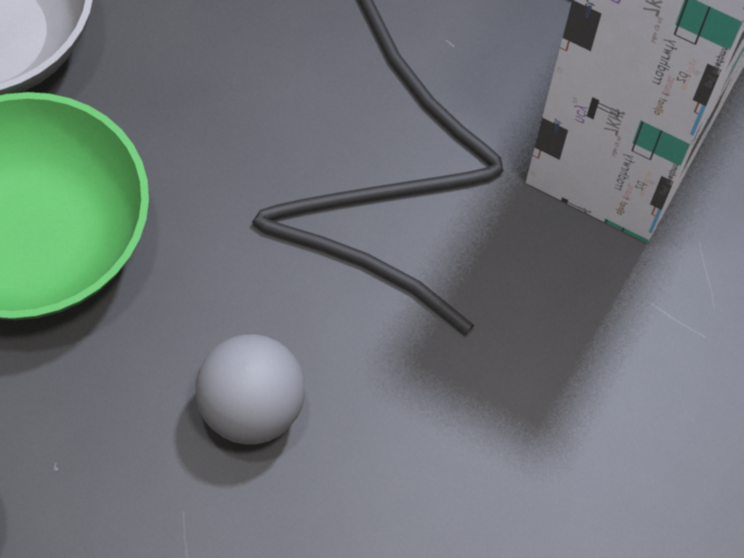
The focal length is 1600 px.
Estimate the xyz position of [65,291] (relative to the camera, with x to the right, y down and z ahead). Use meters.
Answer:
(-0.125, 0.005, 0.652)

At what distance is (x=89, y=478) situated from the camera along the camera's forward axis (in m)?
0.627

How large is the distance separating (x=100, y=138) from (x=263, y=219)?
0.249 feet

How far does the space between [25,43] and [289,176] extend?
5.28 inches

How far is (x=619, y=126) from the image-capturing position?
0.618 m

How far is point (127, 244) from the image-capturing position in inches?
25.42

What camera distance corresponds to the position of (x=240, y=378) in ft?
1.976

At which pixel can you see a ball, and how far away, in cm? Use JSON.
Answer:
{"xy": [250, 389], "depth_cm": 60.2}

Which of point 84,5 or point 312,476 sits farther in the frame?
point 84,5

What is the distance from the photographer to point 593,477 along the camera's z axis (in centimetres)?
63.5

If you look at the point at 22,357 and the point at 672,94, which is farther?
the point at 22,357

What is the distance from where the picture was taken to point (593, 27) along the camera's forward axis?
0.576m

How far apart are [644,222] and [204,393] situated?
0.199 meters

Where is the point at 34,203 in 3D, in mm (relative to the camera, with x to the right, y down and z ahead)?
(-143, -32, 674)

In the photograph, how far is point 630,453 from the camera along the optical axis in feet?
2.100

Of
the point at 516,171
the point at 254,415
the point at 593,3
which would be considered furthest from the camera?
the point at 516,171

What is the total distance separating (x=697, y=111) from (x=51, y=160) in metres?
0.272

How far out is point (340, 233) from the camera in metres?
0.678
